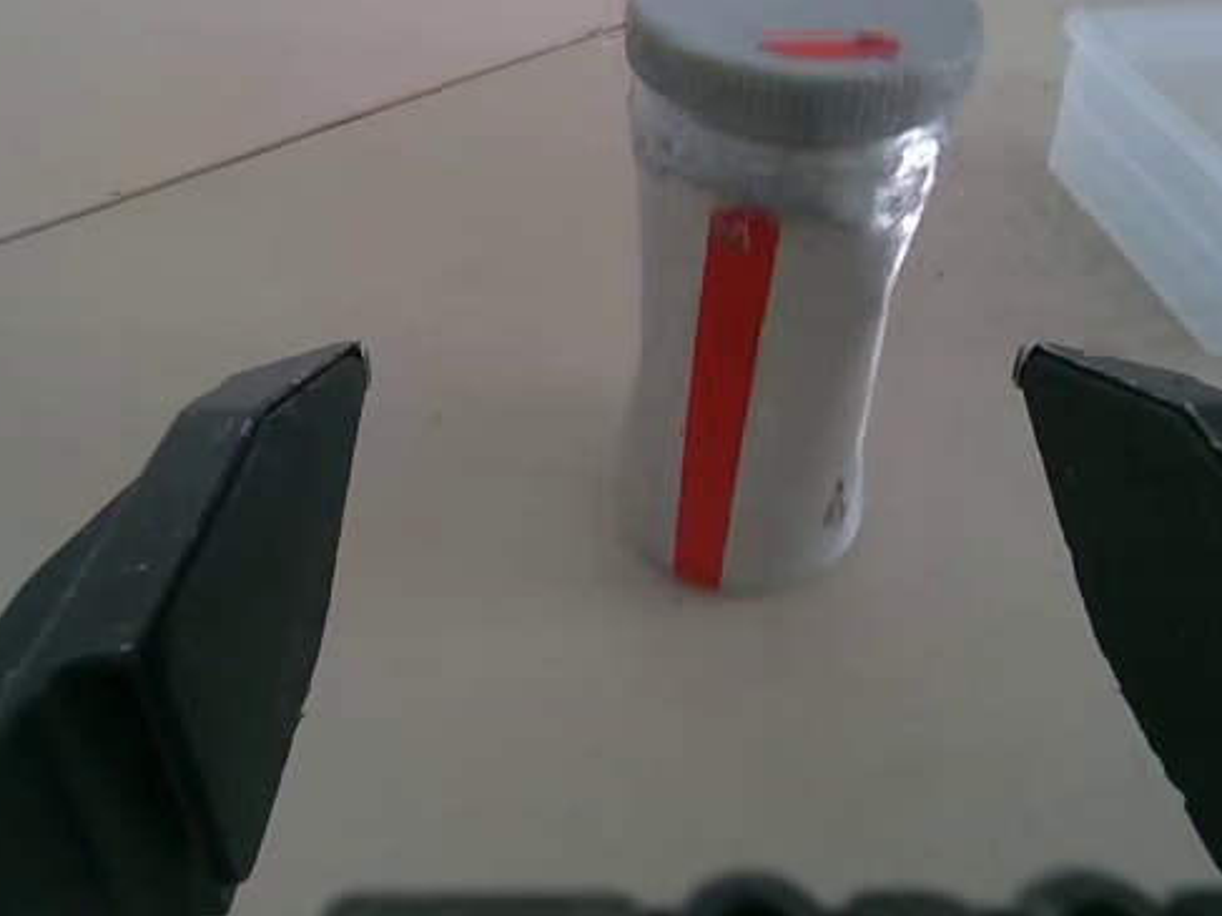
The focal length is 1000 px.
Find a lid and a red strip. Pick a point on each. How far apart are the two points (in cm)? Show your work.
Lid: at (794, 38), depth ~ 12.9 cm
Red strip: at (743, 234), depth ~ 13.9 cm
Difference across the image ~ 2.5 cm
Depth difference = 13.9 - 12.9 = 1.0 cm
Total distance = sqrt(difference across the image**2 + depth difference**2) = sqrt(2.5**2 + 1.0**2) = 2.7 cm
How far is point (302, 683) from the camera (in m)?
0.082
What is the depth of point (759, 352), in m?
0.152
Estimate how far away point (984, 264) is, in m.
0.261
